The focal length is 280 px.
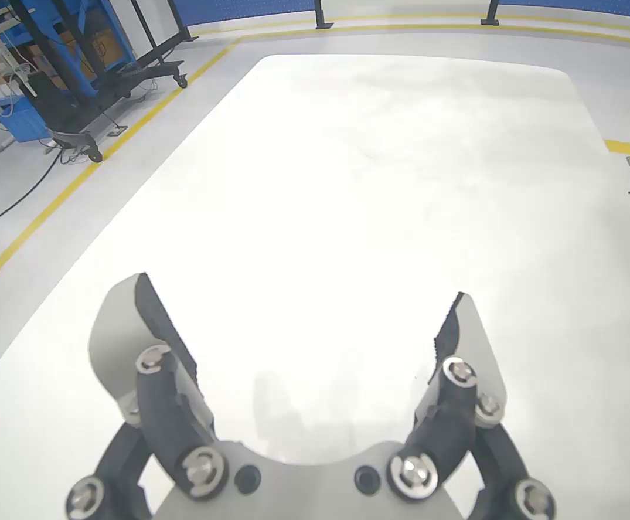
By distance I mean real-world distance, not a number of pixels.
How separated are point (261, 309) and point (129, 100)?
2857 mm

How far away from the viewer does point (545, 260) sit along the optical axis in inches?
10.21

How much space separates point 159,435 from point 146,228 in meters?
0.328

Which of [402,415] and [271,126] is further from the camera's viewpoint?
[271,126]

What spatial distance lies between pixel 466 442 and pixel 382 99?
0.511 meters

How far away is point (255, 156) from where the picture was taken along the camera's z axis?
1.334 feet

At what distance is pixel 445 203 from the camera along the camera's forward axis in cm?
31.6

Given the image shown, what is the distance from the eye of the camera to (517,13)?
2.232 metres

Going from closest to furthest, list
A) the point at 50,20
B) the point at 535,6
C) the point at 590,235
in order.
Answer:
1. the point at 590,235
2. the point at 50,20
3. the point at 535,6

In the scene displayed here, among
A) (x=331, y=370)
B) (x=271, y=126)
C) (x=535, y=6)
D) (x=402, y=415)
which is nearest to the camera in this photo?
(x=402, y=415)

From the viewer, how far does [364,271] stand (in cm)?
27.0

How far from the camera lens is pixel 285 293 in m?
0.263

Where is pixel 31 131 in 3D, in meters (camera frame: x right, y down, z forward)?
(-2.178, -1.000, 2.045)

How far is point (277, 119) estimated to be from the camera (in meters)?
0.464

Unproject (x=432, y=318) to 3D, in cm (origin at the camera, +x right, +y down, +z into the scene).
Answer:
(10.0, 4.9, 23.4)

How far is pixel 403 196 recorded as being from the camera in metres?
0.329

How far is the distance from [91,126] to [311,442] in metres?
2.790

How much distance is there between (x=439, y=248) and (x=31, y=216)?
2.056m

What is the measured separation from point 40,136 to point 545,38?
12.887ft

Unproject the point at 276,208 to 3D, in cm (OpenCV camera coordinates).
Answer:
(-4.6, -6.0, 33.6)

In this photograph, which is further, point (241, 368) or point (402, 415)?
point (241, 368)

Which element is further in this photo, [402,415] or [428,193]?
[428,193]

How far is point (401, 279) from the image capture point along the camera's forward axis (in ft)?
0.856
